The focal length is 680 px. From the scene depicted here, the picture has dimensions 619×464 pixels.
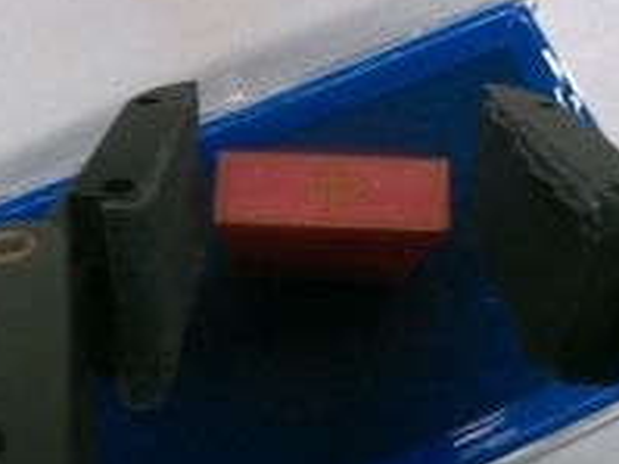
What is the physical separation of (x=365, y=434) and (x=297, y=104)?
6.6cm

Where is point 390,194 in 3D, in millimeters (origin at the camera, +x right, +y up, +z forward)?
(11, 5, 95)

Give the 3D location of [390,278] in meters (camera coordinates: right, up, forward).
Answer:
(0.015, -0.009, 0.129)

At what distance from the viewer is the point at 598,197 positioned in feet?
0.258

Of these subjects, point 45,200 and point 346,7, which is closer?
point 45,200

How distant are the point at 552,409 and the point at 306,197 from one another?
64 mm

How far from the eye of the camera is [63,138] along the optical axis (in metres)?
0.156

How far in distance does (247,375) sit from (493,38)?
8.7 centimetres

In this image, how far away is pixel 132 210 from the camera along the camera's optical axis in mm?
78

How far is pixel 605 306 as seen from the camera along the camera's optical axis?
0.084 m

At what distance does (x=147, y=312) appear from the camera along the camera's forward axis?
8.4 centimetres

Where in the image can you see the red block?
[334,210]

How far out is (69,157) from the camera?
0.508ft

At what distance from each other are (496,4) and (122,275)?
0.341ft

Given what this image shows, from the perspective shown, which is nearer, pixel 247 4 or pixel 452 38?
pixel 452 38

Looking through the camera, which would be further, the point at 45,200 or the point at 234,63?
the point at 234,63

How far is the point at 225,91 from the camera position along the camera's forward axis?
0.159 metres

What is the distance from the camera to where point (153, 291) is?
83 mm

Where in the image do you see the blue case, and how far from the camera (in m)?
(381, 453), 0.126 m
